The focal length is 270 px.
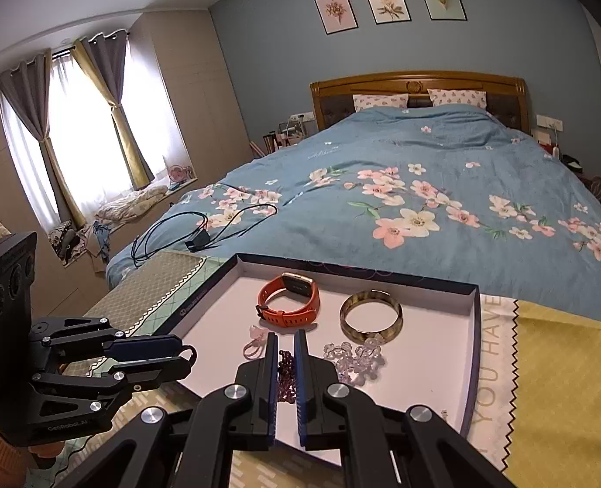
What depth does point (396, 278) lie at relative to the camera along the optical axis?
25.9 cm

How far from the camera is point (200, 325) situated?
29.2 centimetres

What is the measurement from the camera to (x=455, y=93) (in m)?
1.422

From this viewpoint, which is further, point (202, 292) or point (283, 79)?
point (283, 79)

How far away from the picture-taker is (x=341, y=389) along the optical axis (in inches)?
2.99

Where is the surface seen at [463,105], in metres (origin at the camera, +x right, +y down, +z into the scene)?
(1.093, -0.957, 1.381)

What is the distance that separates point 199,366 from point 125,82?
286.1 centimetres

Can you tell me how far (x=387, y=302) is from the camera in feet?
0.861

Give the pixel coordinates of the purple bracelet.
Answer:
(286, 375)

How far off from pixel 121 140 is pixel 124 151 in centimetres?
11.7

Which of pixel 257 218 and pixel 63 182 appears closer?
pixel 257 218

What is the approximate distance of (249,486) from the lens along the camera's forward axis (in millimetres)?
130

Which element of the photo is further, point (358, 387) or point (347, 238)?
point (347, 238)

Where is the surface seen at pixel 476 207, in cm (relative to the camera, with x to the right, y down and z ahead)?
(45.6, -10.7, 58.2)

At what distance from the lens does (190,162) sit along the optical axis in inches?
91.80

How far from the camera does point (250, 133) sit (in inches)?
111.57

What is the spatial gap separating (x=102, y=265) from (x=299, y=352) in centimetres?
220.5

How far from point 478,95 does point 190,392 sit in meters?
2.139
